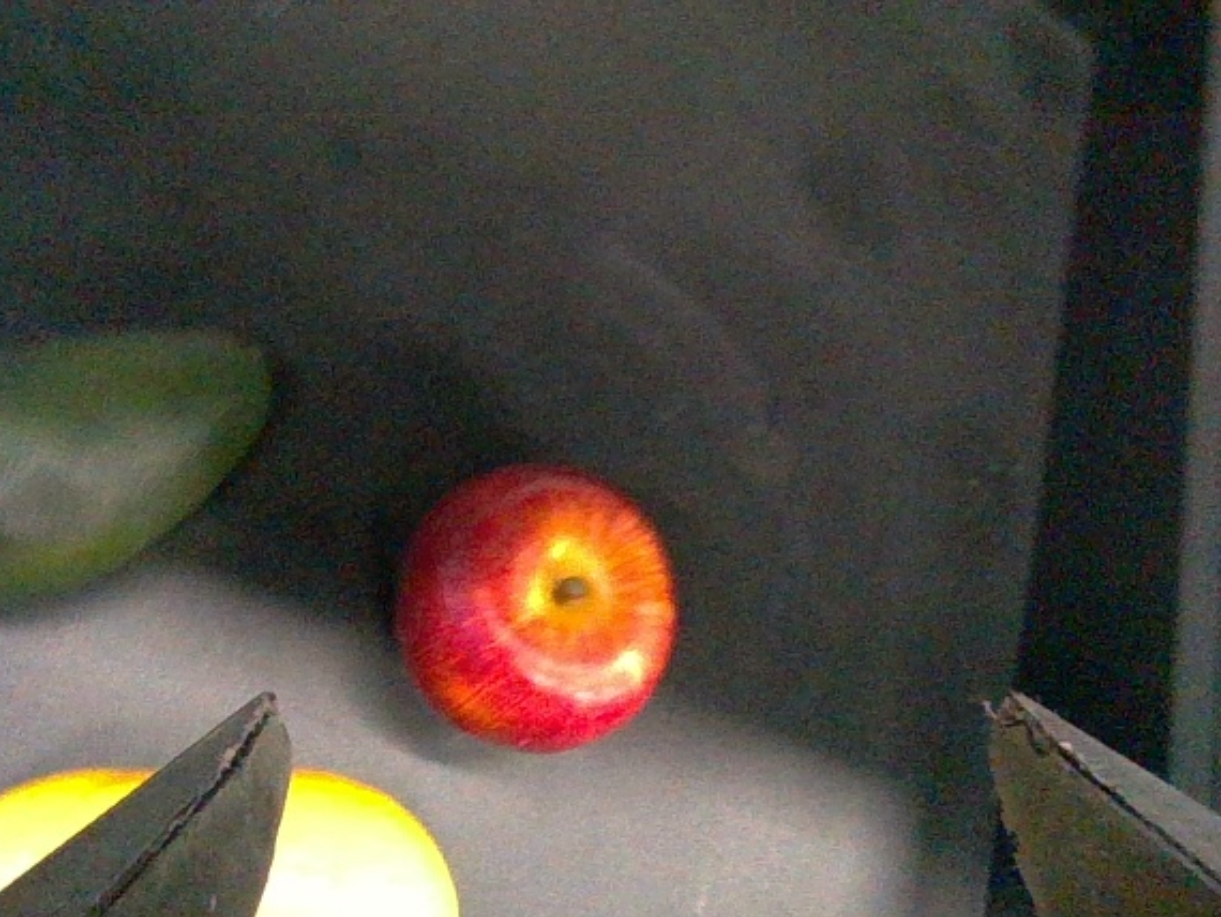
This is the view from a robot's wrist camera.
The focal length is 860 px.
The straight-line distance between the mango seen at column 341, row 903 and the apple seen at column 536, row 611 is 8.3 centimetres.
From where the picture was taken, the apple seen at column 536, row 611 is about 21.9 centimetres away.
The width across the apple seen at column 536, row 611 works out to 7.7 centimetres.
